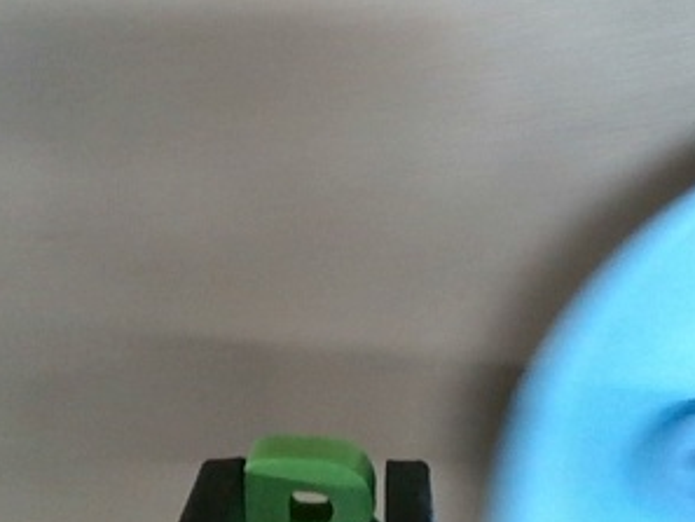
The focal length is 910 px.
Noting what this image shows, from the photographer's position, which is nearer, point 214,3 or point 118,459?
point 214,3

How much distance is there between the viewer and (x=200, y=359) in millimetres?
219

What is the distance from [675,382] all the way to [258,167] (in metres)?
0.106

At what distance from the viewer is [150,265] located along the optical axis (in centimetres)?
21.5

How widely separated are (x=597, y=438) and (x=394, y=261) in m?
0.060

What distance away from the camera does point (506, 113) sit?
0.661 ft

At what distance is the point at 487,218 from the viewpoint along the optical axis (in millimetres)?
207

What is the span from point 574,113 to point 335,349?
0.078 meters

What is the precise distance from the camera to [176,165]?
209 millimetres

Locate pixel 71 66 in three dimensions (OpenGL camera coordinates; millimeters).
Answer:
(-63, 45, -206)

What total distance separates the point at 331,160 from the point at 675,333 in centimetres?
8.6

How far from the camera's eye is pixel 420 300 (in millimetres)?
212

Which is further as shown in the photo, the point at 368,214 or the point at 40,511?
the point at 40,511

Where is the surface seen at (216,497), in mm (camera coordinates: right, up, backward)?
(-21, -37, -148)

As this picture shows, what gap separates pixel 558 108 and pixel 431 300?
5.3cm

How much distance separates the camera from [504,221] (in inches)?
8.15

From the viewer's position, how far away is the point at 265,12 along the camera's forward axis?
0.200m

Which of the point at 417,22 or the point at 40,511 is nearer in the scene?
the point at 417,22

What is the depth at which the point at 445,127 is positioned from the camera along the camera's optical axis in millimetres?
203

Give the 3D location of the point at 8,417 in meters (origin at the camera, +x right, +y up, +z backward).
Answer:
(-0.082, -0.038, -0.226)

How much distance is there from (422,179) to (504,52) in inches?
1.33
